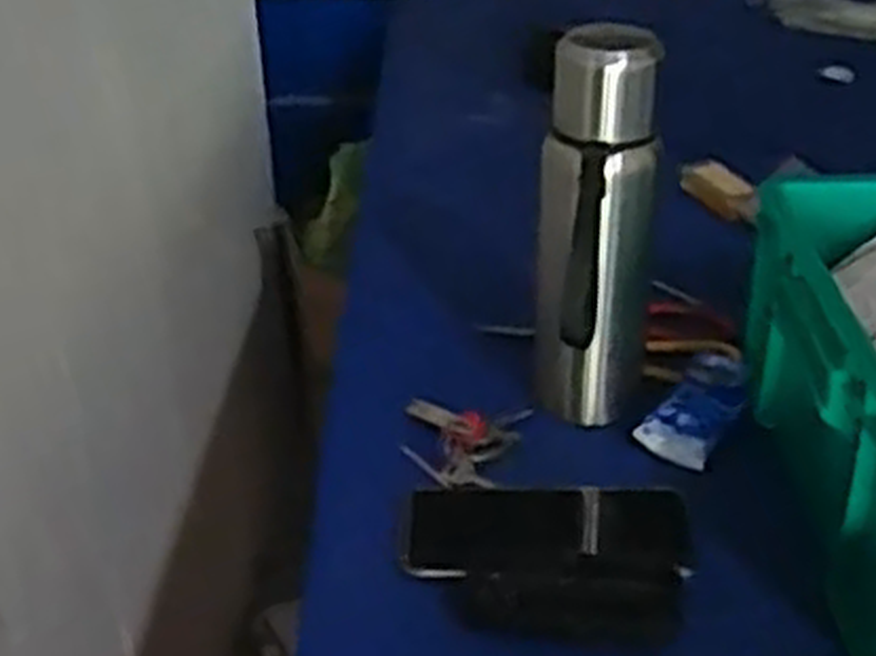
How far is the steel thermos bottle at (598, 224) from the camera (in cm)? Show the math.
Opposite edges: (612, 23), (580, 428)
Actual size across the line of sight ≈ 24.6 cm
Size in pixels = √((612 - 580)² + (428 - 23)²) = 406 px
Focal length ≈ 1180 px
Distance = focal length · actual size / size in pixels = 1180 · 24.6 / 406 = 71.5 cm
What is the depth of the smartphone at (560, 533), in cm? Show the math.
Opposite edges: (402, 535), (690, 524)
Actual size across the line of sight ≈ 16.3 cm
Size in pixels = √((690 - 402)² + (535 - 524)²) = 288 px
Distance = focal length · actual size / size in pixels = 1180 · 16.3 / 288 = 66.8 cm
